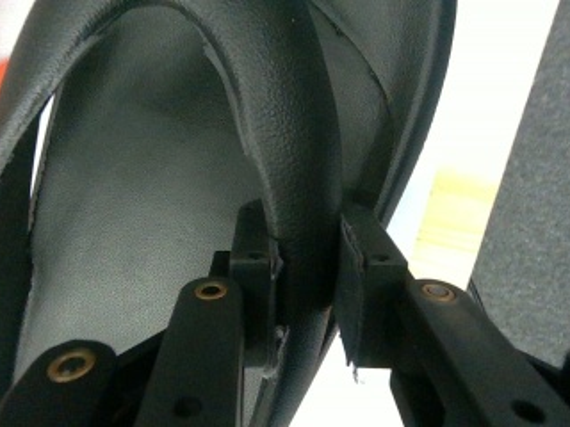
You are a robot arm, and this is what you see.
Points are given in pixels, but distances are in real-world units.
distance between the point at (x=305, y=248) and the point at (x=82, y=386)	5.0 centimeters.
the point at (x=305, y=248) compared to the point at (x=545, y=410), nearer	The point at (x=545, y=410).
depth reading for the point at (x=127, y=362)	6.1 centimeters.
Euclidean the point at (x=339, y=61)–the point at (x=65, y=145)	7.9 centimeters.
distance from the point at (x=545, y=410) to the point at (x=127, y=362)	5.9 centimeters.
